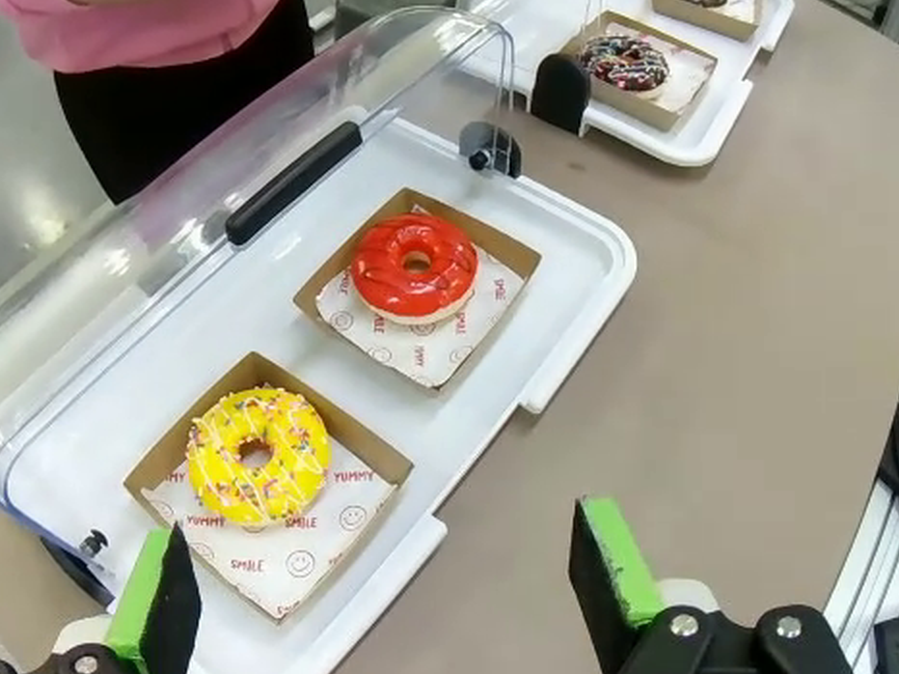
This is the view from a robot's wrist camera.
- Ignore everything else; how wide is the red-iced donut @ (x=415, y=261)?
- 0.092 m
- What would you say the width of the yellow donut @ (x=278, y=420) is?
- 0.090 m
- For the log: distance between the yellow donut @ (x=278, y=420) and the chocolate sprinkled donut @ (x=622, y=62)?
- 0.483 m
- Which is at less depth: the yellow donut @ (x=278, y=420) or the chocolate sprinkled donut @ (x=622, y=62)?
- the yellow donut
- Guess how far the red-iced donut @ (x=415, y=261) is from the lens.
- 0.534 m
